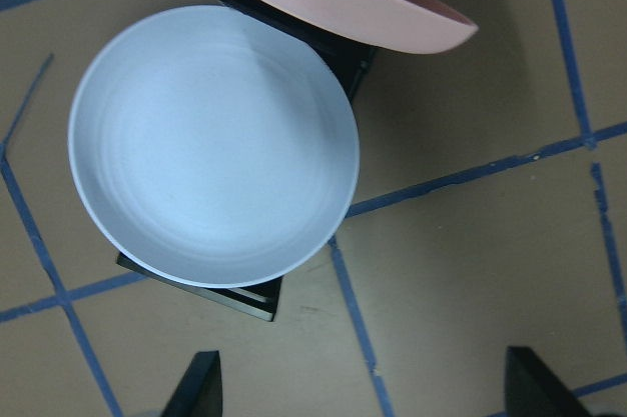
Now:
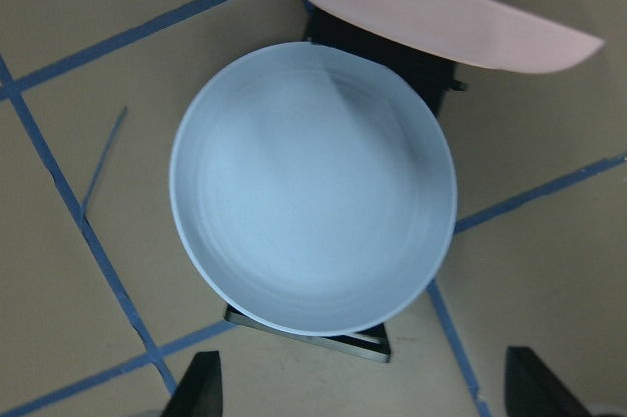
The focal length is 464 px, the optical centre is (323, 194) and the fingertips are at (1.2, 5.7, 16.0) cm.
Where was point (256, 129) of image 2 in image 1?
[171, 87]
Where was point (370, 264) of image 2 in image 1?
[272, 228]
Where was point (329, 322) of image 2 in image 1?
[218, 276]
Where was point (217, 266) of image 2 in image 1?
[113, 214]
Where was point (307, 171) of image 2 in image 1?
[218, 133]
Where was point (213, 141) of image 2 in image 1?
[126, 93]
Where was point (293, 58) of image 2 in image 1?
[213, 22]
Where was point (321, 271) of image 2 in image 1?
[218, 229]
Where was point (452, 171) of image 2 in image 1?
[356, 146]
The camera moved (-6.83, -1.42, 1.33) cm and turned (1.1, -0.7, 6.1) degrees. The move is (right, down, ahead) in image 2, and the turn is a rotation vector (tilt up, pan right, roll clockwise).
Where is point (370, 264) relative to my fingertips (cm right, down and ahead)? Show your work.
Match in image 1: (272, 228)
Lens distortion: small
With the camera's turn undone = (272, 228) rotated by (-1.1, 0.7, -6.1) degrees = (282, 242)
Disparity in x = 282 − 370 = -88 px
Pixels from centre = 282 − 323 = -41 px
Depth = (focal length × move right − pixels from centre × move ahead) ÷ disparity = (464 × (-6.83) − (-41) × 1.33) ÷ (-88) = (-3169.12 − (-54.53)) ÷ (-88) = -3114.59 ÷ (-88) = 35.4 cm
Right of the camera = (x − centre x) × depth ÷ focal length = (370 − 323) × 35.4 ÷ 464 = 3.6 cm
Down from the camera = (y − centre y) × depth ÷ focal length = (264 − 194) × 35.4 ÷ 464 = 5.3 cm
Offset = (right, down, depth) − fingertips = (3.6, 5.3, 35.4) − (1.2, 5.7, 16.0) = (2.4, -0.4, 19.4) cm
Would the fingertips close on that exact spot? no
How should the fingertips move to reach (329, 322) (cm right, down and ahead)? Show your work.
Match in image 1: (218, 276)
Lens distortion: small
With the camera's turn undone = (218, 276) rotated by (-1.1, 0.7, -6.1) degrees = (233, 295)
Disparity in x = 233 − 329 = -96 px
Pixels from centre = 233 − 323 = -90 px
Depth = (focal length × move right − pixels from centre × move ahead) ÷ disparity = (464 × (-6.83) − (-90) × 1.33) ÷ (-96) = (-3169.12 − (-119.7)) ÷ (-96) = -3049.42 ÷ (-96) = 31.8 cm
Right of the camera = (x − centre x) × depth ÷ focal length = (329 − 323) × 31.8 ÷ 464 = 0.4 cm
Down from the camera = (y − centre y) × depth ÷ focal length = (322 − 194) × 31.8 ÷ 464 = 8.8 cm
Offset = (right, down, depth) − fingertips = (0.4, 8.8, 31.8) − (1.2, 5.7, 16.0) = (-0.8, 3.1, 15.8) cm
Would the fingertips close on that exact spot? no
